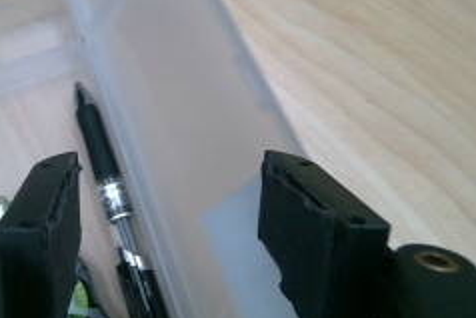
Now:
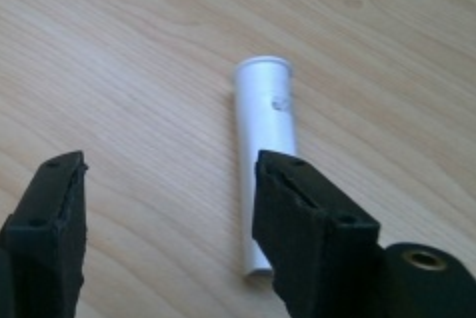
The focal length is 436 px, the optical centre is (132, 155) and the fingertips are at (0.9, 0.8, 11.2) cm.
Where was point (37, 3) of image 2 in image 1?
out of view
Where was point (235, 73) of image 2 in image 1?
out of view
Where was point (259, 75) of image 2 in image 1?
out of view
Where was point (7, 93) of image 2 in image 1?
[428, 81]
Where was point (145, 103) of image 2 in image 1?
out of view
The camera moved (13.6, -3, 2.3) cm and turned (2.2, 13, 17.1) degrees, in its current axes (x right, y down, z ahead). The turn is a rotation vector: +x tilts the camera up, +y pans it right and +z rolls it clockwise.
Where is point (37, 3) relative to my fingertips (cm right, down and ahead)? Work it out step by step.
Match in image 1: out of view, so can't triangulate
Depth ≈ 23.2 cm
Right of the camera = (x - centre x) × depth / focal length = (37 - 132) × 23.2 / 436 = -5.1 cm
Down from the camera = (y - centre y) × depth / focal length = (3 - 155) × 23.2 / 436 = -8.1 cm
Offset = (right, down, depth) - fingertips = (-5.1, -8.1, 23.2) - (0.9, 0.8, 11.2) = (-6.0, -8.9, 12.0) cm
Between the fingers? no
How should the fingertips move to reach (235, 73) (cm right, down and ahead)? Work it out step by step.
Match in image 1: out of view, so can't triangulate
Depth ≈ 19.0 cm
Right of the camera = (x - centre x) × depth / focal length = (235 - 132) × 19.0 / 436 = 4.5 cm
Down from the camera = (y - centre y) × depth / focal length = (73 - 155) × 19.0 / 436 = -3.6 cm
Offset = (right, down, depth) - fingertips = (4.5, -3.6, 19.0) - (0.9, 0.8, 11.2) = (3.6, -4.4, 7.8) cm
Between the fingers? no
